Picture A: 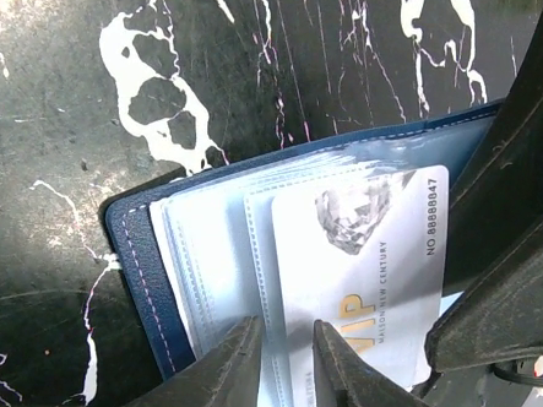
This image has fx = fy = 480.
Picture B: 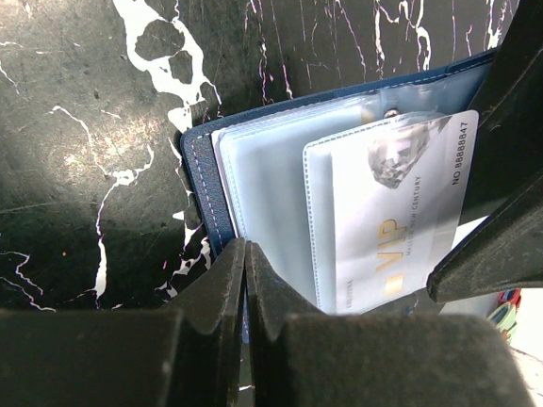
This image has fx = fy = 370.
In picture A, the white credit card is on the right.
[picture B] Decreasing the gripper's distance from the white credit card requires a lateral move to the right.
